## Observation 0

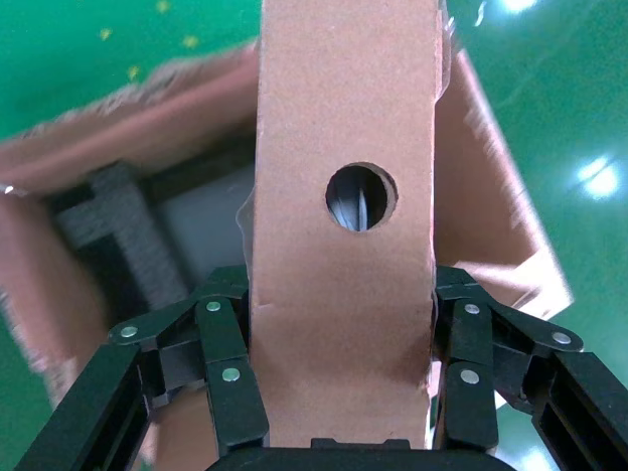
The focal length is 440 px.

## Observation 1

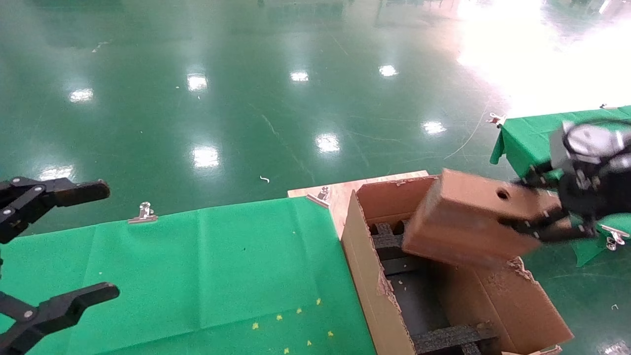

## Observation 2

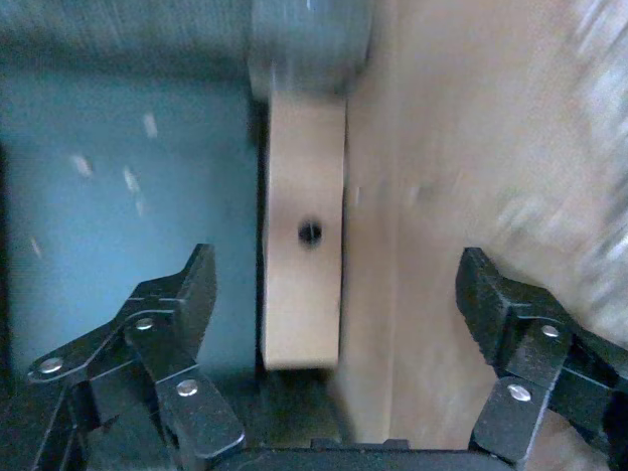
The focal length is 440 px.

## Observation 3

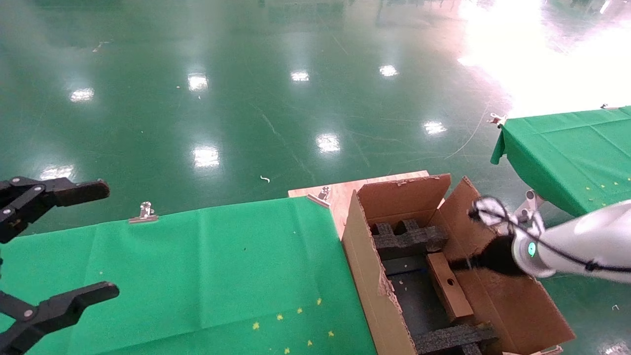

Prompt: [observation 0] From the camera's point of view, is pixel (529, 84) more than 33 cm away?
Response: yes

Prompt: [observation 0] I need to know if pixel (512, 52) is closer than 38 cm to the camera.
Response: no

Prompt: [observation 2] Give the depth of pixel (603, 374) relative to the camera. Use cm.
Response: 9.7 cm

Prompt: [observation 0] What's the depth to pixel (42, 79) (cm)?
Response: 51.2 cm

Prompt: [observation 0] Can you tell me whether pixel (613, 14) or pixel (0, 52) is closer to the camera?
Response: pixel (0, 52)

